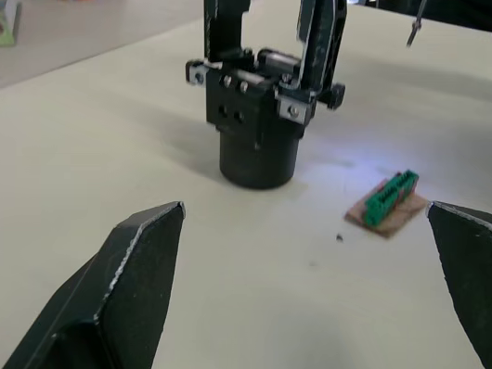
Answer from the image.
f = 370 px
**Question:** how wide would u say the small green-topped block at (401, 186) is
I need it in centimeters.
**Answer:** 1.2 centimeters

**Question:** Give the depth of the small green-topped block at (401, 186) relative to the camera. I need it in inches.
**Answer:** 8.3 inches

